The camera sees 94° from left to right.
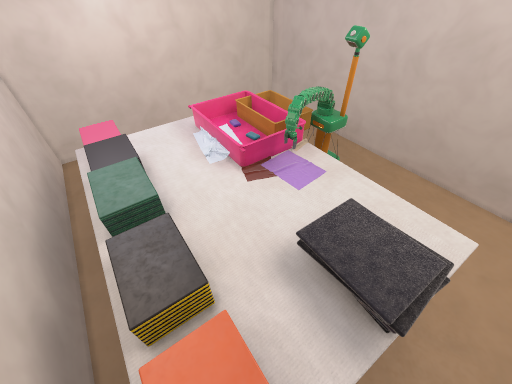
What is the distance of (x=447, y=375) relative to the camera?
5.122ft

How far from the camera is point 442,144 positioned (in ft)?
8.88

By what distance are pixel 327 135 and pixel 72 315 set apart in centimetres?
276.2

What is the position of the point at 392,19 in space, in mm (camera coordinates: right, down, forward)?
(1507, -1905, 2621)

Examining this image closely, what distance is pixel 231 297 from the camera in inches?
47.97

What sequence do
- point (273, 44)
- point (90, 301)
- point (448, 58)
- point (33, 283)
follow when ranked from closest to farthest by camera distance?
point (33, 283), point (90, 301), point (448, 58), point (273, 44)

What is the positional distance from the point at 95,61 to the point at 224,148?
7.606 ft

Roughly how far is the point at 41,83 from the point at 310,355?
3.89 meters

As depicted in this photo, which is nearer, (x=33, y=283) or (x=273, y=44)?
(x=33, y=283)

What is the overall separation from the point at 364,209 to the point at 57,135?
3882 mm

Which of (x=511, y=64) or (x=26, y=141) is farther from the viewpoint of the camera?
(x=26, y=141)

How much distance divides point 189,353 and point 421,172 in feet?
10.85

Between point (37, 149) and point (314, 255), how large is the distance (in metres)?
3.25

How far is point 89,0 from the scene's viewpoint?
2.69 meters

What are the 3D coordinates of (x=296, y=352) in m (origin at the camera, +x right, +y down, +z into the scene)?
(0.177, 0.701, 1.037)

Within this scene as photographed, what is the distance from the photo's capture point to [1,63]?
2.57 meters

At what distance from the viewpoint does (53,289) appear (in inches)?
63.98

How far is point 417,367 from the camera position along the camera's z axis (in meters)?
1.60

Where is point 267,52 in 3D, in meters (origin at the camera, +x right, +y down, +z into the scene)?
(0.209, -2.538, 4.317)

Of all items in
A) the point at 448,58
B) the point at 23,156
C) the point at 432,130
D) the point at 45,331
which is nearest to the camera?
the point at 45,331

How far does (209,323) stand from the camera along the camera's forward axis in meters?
0.92

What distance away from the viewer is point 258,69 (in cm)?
440.3

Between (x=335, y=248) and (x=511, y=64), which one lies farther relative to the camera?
(x=511, y=64)
